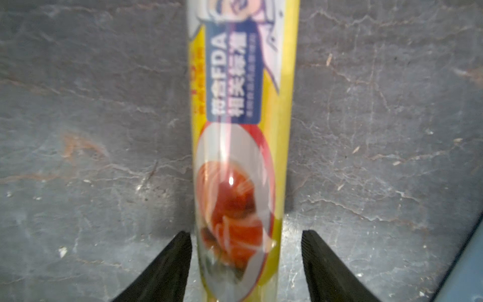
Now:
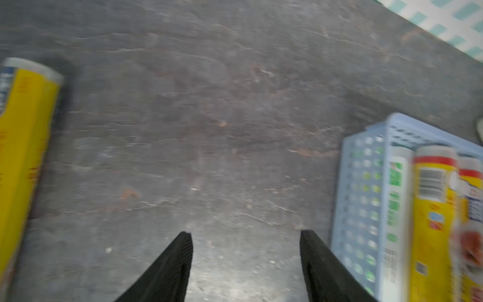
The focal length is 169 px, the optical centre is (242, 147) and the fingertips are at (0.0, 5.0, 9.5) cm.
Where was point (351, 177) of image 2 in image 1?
out of view
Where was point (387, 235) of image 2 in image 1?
out of view
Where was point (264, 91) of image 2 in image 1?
out of view
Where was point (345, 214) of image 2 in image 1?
out of view
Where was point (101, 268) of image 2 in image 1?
[55, 280]
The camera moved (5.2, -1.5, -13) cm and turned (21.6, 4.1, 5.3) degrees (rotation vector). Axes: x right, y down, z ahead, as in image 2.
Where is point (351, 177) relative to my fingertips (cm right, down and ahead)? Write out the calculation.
In image 1: out of view, so can't triangulate
Depth by eye: about 23.7 cm
Right of the camera: about 15.2 cm
Down from the camera: about 4.0 cm
From the fingertips = (right, down, depth) - fingertips = (15.2, 4.0, 23.7) - (0.0, 5.0, 9.5) = (15.2, -1.0, 14.2) cm
Would closing now pinch that exact spot? no
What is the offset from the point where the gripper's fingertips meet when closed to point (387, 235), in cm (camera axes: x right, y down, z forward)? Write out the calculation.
In image 1: out of view, so can't triangulate
Depth by eye: about 22.7 cm
Right of the camera: about 19.5 cm
Down from the camera: about 11.1 cm
From the fingertips = (right, down, depth) - fingertips = (19.5, 11.1, 22.7) - (0.0, 5.0, 9.5) = (19.5, 6.1, 13.2) cm
Would closing now pinch that exact spot? no
